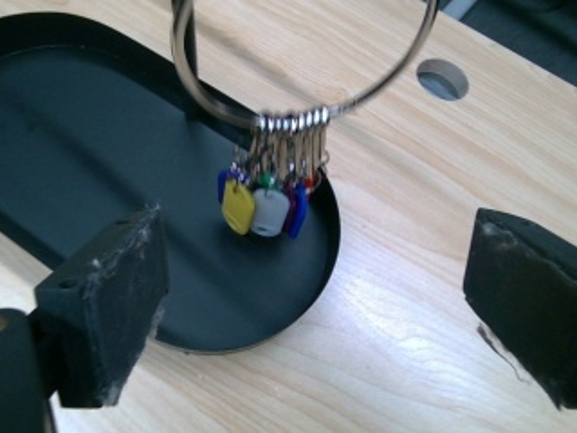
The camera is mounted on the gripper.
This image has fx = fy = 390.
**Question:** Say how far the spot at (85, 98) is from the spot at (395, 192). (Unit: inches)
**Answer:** Best guess: 9.6 inches.

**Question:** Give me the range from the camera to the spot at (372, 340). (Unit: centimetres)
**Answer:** It's roughly 24.9 centimetres from the lens.

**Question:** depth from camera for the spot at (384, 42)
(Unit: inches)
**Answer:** It's about 14.5 inches away.

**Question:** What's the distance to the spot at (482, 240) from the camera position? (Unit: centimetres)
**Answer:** It's 8.9 centimetres away.

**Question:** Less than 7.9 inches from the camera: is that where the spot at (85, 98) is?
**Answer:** no

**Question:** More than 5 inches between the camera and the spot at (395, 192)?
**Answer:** yes

